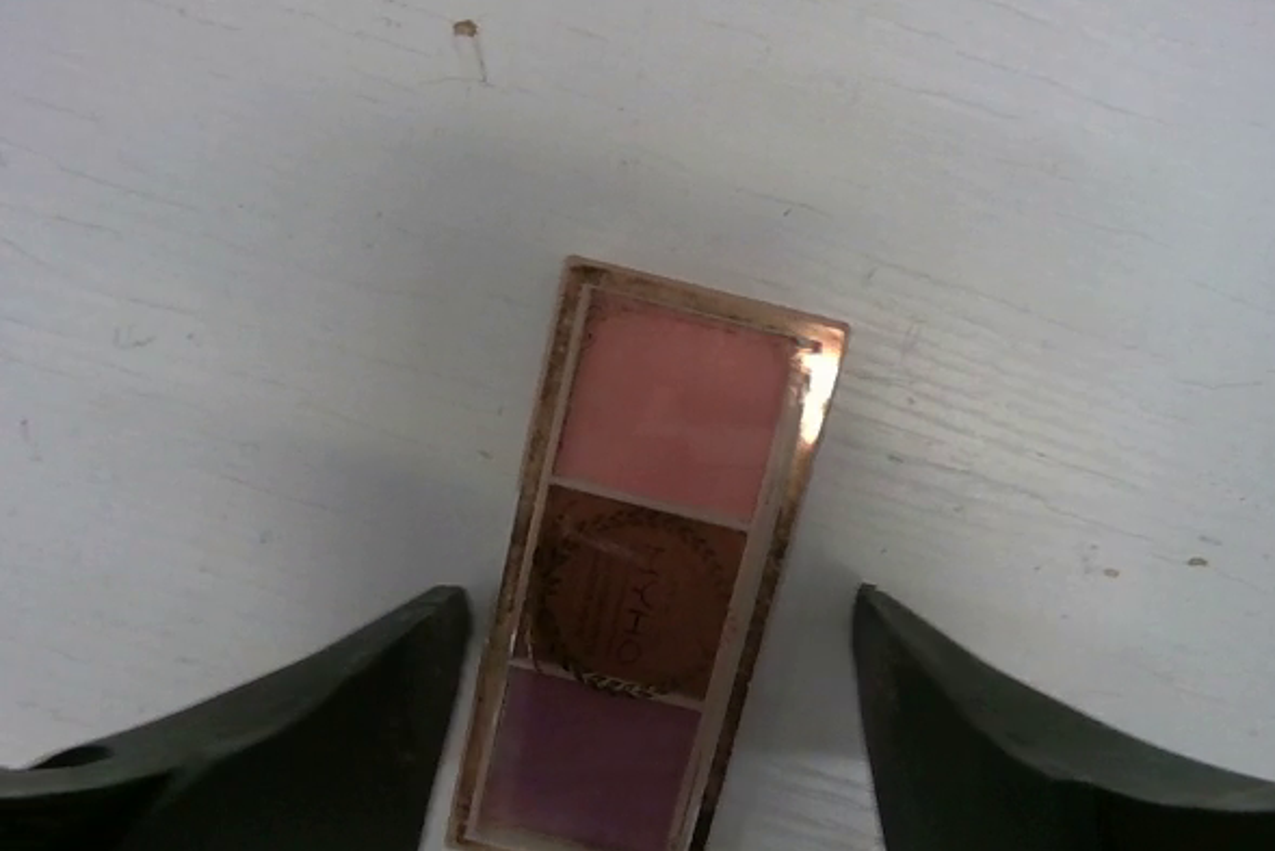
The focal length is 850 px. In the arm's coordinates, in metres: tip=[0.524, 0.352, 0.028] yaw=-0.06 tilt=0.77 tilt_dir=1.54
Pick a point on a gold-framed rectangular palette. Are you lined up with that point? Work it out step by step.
Gold-framed rectangular palette: at (650, 568)
Spot straight below the gripper: (657, 611)
Offset right in the image ≈ -0.001 m
Offset up in the image ≈ 0.009 m
Image right, in the arm's axes = (cos(yaw), sin(yaw)) = (cos(-0.06), sin(-0.06)) = (0.998, -0.060)
Image up, in the arm's axes = (-sin(yaw), cos(yaw)) = (0.060, 0.998)
Move = offset right × image right + offset up × image up = -0.001 × (0.998, -0.060) + 0.009 × (0.060, 0.998) = (0.000, 0.009) m
Goal = tip + move = (0.524, 0.352) + (0.000, 0.009) = (0.524, 0.361) m
Distance to move = √(0.000² + 0.009²) = 0.009 m
Lined up (within 0.02 m)? 0.009 < 0.02, so yes
